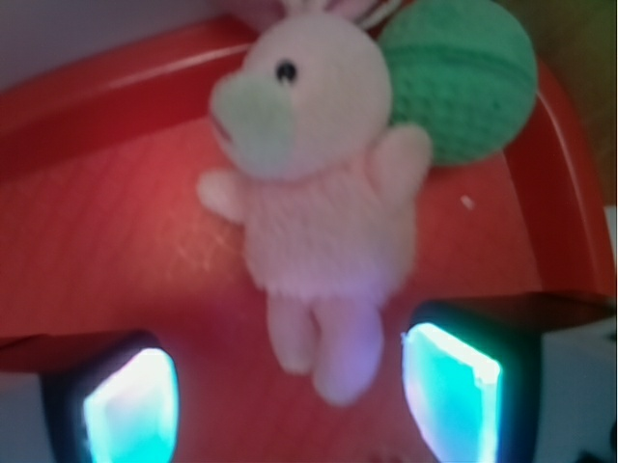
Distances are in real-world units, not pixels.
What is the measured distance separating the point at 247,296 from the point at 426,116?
2.57 inches

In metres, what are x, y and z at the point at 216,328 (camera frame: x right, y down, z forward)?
(-0.022, 0.027, 0.091)

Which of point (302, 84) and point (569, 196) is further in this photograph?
point (569, 196)

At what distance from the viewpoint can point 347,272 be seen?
68 mm

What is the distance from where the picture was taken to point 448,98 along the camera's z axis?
0.07 meters

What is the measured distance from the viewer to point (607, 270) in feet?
0.28

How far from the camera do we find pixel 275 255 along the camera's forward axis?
0.07 meters

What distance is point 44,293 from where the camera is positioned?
0.09 meters

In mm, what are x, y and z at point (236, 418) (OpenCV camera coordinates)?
(-17, 53, 91)

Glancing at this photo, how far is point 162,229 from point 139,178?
0.053 feet

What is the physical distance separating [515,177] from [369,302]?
0.07 m

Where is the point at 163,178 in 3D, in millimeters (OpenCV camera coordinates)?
(-38, -17, 92)

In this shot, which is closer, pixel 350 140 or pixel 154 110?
pixel 350 140

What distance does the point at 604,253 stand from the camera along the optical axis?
0.08m

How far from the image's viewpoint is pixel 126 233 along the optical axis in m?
0.09

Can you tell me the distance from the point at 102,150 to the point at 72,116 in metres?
0.01

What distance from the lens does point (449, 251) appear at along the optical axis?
97 millimetres

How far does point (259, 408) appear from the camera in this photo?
0.300 ft

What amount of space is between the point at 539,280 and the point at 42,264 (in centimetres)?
15.5

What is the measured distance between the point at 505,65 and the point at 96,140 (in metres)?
0.10

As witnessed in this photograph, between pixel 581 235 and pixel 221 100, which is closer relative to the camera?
pixel 221 100
